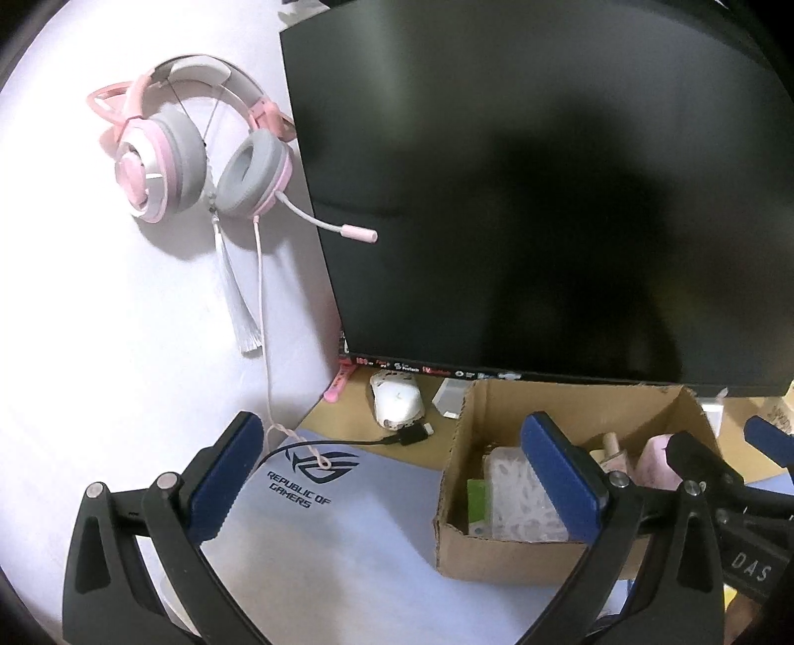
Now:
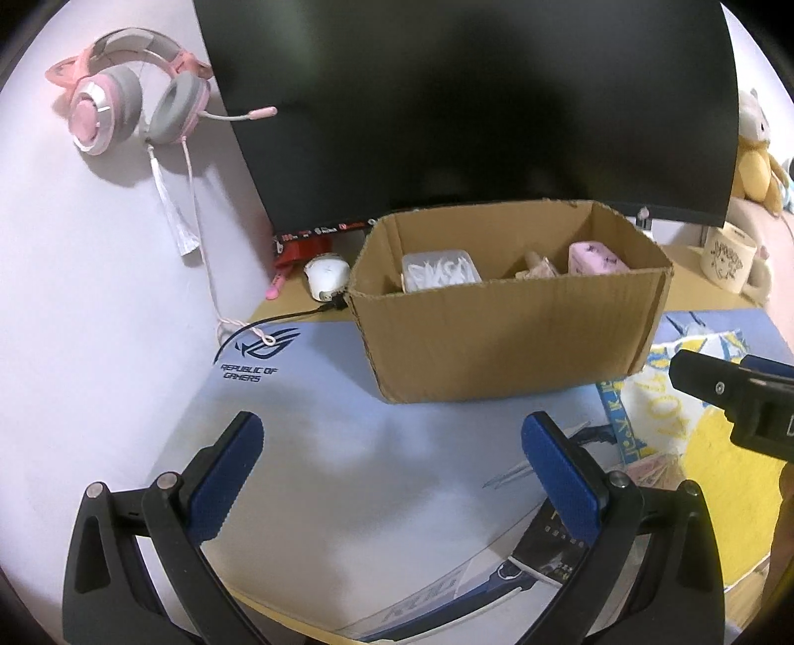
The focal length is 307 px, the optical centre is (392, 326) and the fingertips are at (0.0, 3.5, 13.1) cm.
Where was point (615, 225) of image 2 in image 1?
[696, 422]
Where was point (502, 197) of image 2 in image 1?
[595, 369]
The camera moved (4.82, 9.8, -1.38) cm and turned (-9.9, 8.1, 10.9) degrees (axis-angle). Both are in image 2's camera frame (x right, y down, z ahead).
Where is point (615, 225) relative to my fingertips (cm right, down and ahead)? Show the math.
Match in image 1: (696, 422)
Lens distortion: too large to triangulate
Estimated depth ~ 22.1 cm
Right of the camera ~ 20.9 cm
Down from the camera ~ -9.4 cm
Offset = (right, down, depth) - fingertips = (20.9, -9.4, 22.1) - (0.0, 3.5, 13.1) = (20.9, -12.9, 9.0) cm
Between the fingers? no
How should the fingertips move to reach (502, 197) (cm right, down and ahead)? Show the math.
Match in image 1: (595, 369)
Lens distortion: too large to triangulate
Estimated depth ~ 27.6 cm
Right of the camera ~ 11.1 cm
Down from the camera ~ -12.9 cm
Offset = (right, down, depth) - fingertips = (11.1, -12.9, 27.6) - (0.0, 3.5, 13.1) = (11.1, -16.4, 14.5) cm
Between the fingers? no
